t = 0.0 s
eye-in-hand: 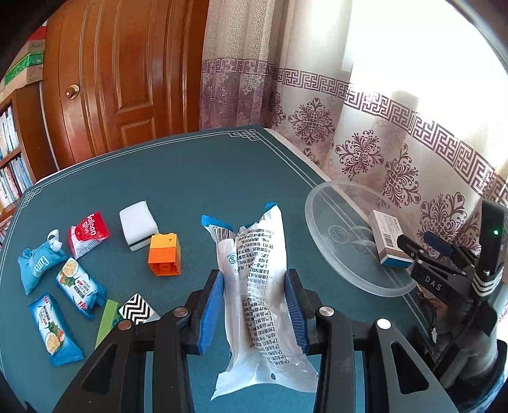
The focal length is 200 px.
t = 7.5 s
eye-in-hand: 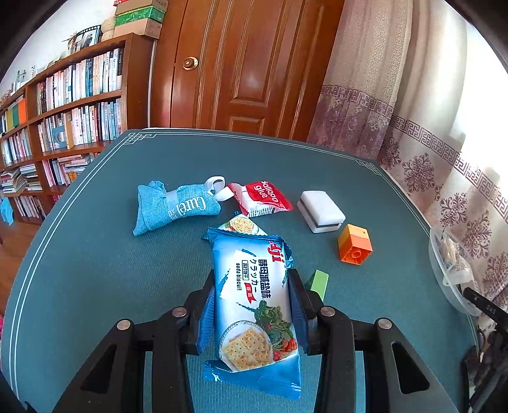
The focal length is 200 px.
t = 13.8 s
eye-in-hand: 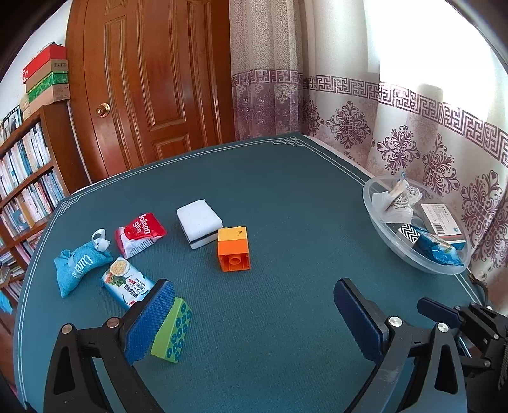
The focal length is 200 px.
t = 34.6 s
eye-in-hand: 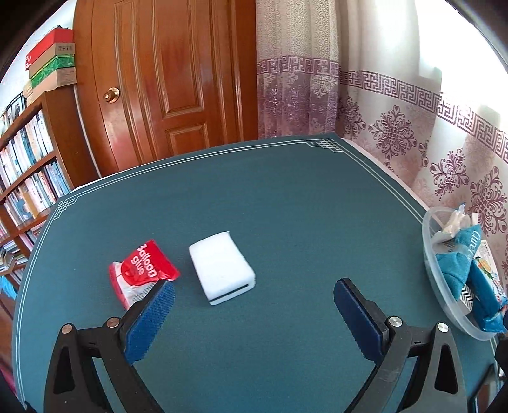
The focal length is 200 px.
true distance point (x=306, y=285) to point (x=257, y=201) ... 13.7 centimetres.
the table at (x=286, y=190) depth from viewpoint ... 28.9 centimetres.
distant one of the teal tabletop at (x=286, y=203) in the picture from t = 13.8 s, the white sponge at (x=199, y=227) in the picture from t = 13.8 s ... The teal tabletop.
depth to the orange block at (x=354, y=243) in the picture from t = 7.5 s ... 21.0 centimetres.
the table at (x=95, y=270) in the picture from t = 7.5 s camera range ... 15.3 centimetres.
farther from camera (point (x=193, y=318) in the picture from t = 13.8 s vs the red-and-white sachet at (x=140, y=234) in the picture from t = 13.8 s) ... The red-and-white sachet at (x=140, y=234) in the picture from t = 13.8 s.
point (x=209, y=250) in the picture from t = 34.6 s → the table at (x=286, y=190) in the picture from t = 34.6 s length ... 15.9 centimetres.
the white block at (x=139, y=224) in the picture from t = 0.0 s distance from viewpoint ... 21.9 centimetres.
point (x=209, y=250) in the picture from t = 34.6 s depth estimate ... 18.0 centimetres.
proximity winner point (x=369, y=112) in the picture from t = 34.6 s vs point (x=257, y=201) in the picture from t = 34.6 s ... Point (x=257, y=201) in the picture from t = 34.6 s.
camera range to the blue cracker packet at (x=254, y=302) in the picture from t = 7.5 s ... 9.9 centimetres.
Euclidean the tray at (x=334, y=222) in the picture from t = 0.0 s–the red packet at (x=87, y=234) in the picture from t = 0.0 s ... 37.4 centimetres.
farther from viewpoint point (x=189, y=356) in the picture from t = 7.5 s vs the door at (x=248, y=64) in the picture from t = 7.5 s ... The door at (x=248, y=64) in the picture from t = 7.5 s.
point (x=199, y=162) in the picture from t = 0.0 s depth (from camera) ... 37.5 centimetres.
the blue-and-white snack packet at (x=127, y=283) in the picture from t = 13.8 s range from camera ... 17.3 centimetres.
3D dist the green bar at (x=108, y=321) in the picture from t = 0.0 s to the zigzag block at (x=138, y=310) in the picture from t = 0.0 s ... 3.9 centimetres.
